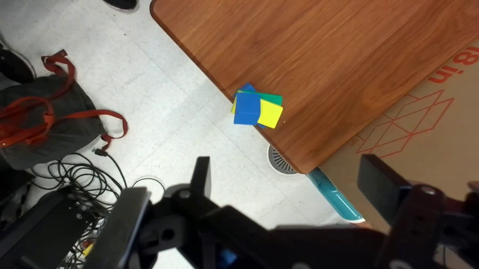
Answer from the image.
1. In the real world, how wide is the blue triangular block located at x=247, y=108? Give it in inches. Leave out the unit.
1.2
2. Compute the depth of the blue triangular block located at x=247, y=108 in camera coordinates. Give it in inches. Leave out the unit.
13.0
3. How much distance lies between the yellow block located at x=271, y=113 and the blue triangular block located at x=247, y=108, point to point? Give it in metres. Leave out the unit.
0.031
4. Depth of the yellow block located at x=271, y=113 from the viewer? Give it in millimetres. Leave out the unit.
339
